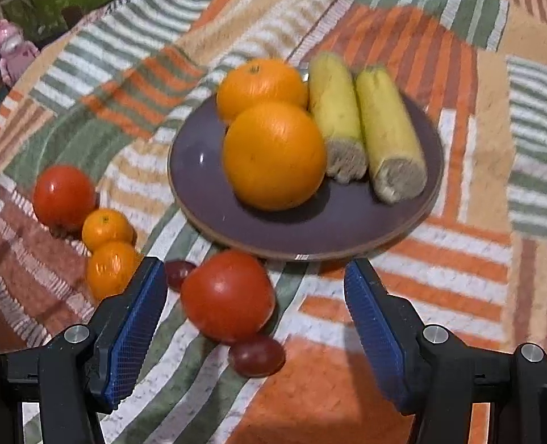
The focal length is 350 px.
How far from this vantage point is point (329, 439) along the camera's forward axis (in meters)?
0.134

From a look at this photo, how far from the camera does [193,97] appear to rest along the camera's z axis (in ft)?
0.929

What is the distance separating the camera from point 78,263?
21.3cm

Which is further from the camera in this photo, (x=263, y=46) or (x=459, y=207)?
(x=263, y=46)

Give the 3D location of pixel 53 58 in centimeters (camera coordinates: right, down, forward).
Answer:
(-27.5, -19.8, 34.0)

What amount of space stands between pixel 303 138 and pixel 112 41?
12.78 inches

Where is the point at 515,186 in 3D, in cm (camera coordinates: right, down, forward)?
(18.1, -2.0, 21.5)

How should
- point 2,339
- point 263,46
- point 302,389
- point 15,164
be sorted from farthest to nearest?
1. point 263,46
2. point 15,164
3. point 2,339
4. point 302,389

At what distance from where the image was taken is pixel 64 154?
0.272m

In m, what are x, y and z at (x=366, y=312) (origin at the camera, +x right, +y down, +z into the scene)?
(0.027, 0.027, 0.098)

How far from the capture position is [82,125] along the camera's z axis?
288 mm

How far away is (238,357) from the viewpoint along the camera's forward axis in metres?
0.155

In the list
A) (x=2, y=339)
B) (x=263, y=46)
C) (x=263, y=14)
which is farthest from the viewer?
(x=263, y=14)

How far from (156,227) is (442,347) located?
0.630 feet

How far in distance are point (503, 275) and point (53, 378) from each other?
217 millimetres

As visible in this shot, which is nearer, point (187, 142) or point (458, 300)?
point (458, 300)

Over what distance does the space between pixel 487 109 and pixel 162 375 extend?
308mm

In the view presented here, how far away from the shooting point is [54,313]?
0.607 ft

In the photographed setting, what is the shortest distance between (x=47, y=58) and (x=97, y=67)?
8.3 centimetres

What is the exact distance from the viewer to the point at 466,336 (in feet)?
0.527

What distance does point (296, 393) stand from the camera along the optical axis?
0.153m

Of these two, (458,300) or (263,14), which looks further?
(263,14)

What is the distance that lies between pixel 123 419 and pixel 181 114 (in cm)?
23.3
